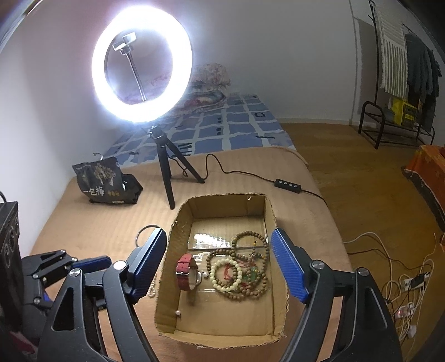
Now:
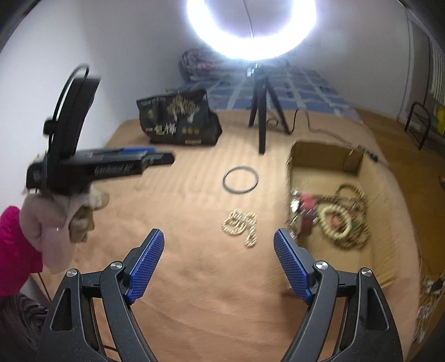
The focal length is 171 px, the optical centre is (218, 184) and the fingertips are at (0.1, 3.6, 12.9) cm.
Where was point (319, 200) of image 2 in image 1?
[212, 253]
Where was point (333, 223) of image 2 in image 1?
[227, 274]
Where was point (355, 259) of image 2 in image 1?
[249, 309]
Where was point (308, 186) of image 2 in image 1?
[207, 239]
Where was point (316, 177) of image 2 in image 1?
[217, 228]
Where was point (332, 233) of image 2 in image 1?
[219, 286]
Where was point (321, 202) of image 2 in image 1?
[215, 255]
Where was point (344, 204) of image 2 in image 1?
[241, 254]
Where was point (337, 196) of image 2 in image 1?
[233, 247]
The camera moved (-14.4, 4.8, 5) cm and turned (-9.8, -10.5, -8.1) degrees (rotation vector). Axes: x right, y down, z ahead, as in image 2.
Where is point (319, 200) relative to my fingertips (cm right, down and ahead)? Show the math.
Same point in image 1: (212, 253)
Lens distortion: too large to triangulate
Estimated depth ~ 26.5 cm
Right of the camera ~ 17.7 cm
Down from the camera ~ 2.7 cm
Offset = (right, down, depth) - fingertips = (17.7, 2.7, 26.5) - (0.1, 3.6, 12.9) = (17.6, -0.9, 13.6) cm
Would the fingertips close on that exact spot? no
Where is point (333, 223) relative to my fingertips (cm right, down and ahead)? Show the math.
Same point in image 1: (227, 274)
Lens distortion: too large to triangulate
Estimated depth ~ 23.2 cm
Right of the camera ~ 18.9 cm
Down from the camera ~ 6.3 cm
Offset = (right, down, depth) - fingertips = (18.9, 6.3, 23.2) - (0.1, 3.6, 12.9) = (18.8, 2.7, 10.3) cm
Would the fingertips close on that exact spot? no
